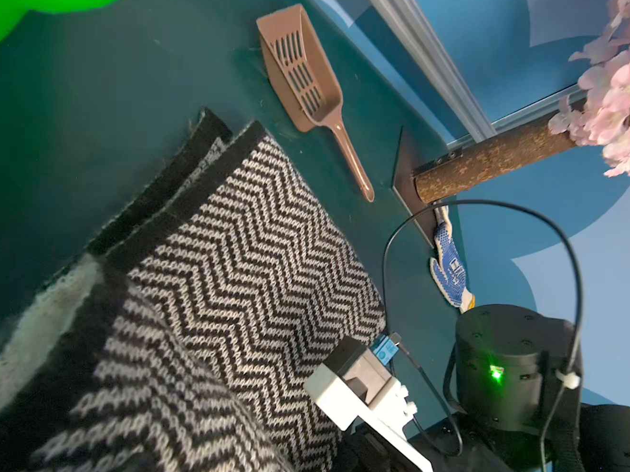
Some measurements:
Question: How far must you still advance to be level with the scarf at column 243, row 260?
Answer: roughly 0.139 m

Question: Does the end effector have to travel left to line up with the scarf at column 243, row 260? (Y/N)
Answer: Y

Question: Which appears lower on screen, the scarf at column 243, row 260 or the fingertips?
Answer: the fingertips

